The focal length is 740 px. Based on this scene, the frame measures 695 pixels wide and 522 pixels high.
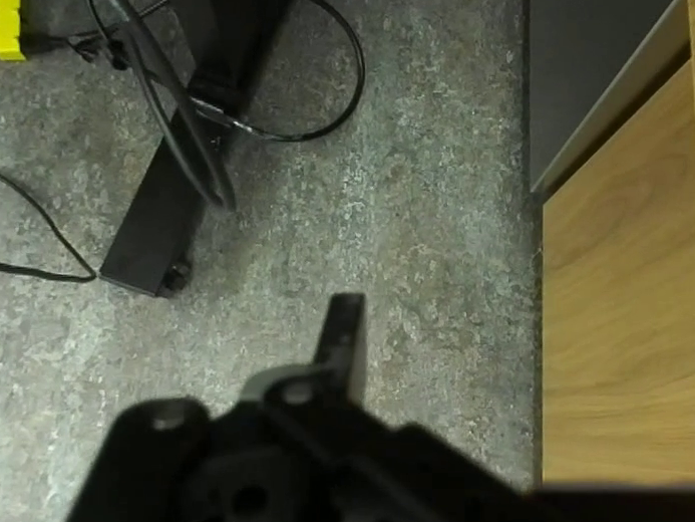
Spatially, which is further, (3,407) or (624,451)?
(3,407)

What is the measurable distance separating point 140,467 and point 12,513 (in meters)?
0.87

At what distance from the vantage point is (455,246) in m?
0.94

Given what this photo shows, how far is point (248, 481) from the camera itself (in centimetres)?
11.6

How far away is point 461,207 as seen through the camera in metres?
0.95

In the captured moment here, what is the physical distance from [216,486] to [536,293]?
34.23 inches

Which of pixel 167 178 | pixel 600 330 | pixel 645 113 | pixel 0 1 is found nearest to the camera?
pixel 645 113

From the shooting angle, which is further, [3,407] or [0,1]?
[0,1]

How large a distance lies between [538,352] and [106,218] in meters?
0.56

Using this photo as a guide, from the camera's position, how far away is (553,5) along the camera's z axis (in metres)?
0.76

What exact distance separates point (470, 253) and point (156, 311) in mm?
394

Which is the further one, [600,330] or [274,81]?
[274,81]

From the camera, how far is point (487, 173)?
966 mm

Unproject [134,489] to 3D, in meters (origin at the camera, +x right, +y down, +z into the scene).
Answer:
(-0.027, 0.029, 0.098)

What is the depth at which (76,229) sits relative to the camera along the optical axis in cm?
93.2

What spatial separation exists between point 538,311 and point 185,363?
1.449ft

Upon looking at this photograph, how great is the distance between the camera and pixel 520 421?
903 millimetres

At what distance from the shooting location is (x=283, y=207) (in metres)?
0.95

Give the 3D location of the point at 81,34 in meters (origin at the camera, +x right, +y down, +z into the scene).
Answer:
(-0.339, -0.292, 0.970)

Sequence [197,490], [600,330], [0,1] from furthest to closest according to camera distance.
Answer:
[0,1] > [600,330] > [197,490]

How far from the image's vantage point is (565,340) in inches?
29.36

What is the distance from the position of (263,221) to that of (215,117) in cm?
14.2

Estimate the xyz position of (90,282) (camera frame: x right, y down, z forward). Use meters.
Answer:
(-0.304, 0.025, 0.916)
